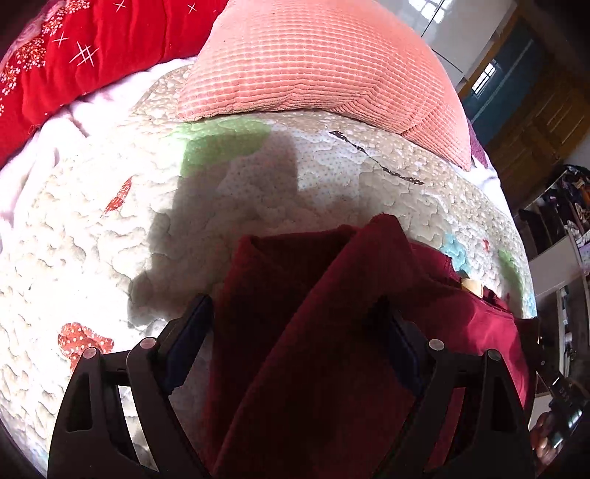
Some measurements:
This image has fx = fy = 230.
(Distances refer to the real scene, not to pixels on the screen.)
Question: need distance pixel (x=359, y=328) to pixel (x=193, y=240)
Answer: My estimate is 107 mm.

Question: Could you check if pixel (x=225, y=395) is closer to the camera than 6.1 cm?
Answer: no

